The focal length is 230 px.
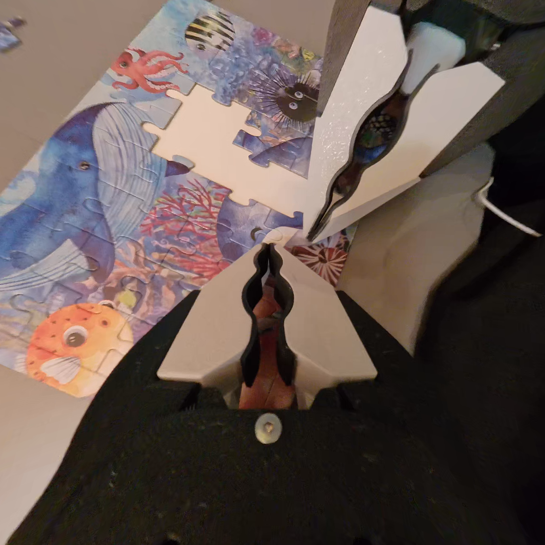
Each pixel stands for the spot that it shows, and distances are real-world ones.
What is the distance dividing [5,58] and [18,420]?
241mm

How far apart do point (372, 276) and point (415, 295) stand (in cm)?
3.3

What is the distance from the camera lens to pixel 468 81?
0.302 feet

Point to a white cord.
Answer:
(501, 215)

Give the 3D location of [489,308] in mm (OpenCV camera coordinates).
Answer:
(125, 21, 132)

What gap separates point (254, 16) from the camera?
0.199 meters

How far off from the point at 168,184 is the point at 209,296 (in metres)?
0.104

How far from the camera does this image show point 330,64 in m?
0.103

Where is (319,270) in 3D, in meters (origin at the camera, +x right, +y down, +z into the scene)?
(0.032, -0.001, 0.156)

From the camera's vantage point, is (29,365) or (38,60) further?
(38,60)

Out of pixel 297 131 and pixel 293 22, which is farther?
pixel 293 22

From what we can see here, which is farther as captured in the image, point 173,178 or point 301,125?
point 301,125

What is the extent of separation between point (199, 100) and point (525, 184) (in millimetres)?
268

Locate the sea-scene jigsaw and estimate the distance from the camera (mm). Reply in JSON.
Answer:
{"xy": [88, 182], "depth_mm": 150}

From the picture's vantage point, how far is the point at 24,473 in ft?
0.375

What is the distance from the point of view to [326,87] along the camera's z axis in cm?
10.7

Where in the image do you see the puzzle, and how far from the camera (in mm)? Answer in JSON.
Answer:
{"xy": [10, 32], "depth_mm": 168}

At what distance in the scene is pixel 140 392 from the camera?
0.198ft

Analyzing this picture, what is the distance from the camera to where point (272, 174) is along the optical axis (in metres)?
0.168

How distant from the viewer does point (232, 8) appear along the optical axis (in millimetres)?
199
